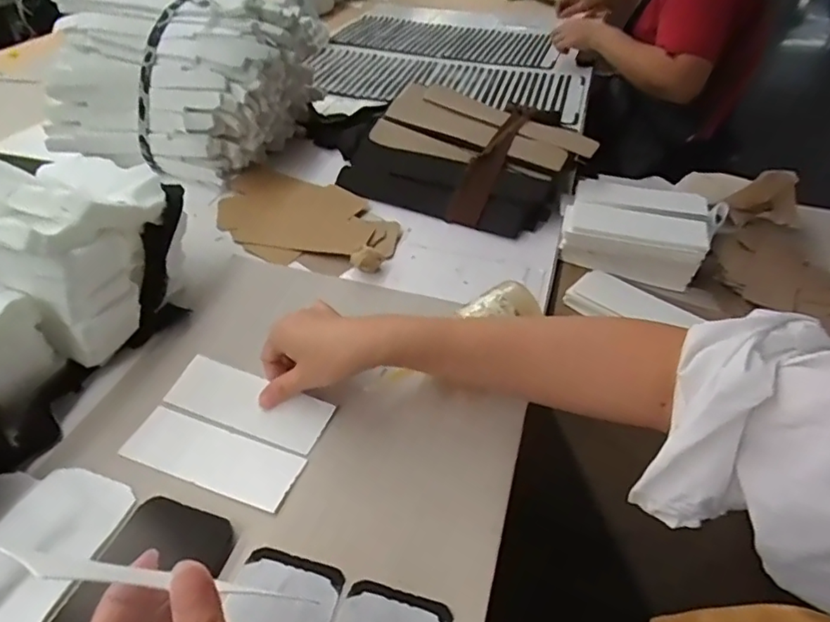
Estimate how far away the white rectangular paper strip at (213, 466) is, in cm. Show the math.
Edge pixels: (135, 431), (290, 488)
Physical size: about 13.5 cm
Size in the image = sqrt((290 - 135)^2 + (488 - 431)^2) = 165 px
Focal length: about 560 px
Distance = focal length * physical size / size in the image = 560 * 13.5 / 165 = 45.8 cm
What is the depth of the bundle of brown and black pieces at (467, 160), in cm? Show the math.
Edge pixels: (337, 183), (597, 145)
Physical size: about 35.7 cm
Size in the image = sqrt((597 - 337)^2 + (183 - 145)^2) = 263 px
Distance = focal length * physical size / size in the image = 560 * 35.7 / 263 = 76.0 cm
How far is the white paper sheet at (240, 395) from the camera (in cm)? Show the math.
Edge pixels: (179, 377), (323, 431)
Physical size: about 13.4 cm
Size in the image = sqrt((323 - 179)^2 + (431 - 377)^2) = 154 px
Distance = focal length * physical size / size in the image = 560 * 13.4 / 154 = 48.7 cm
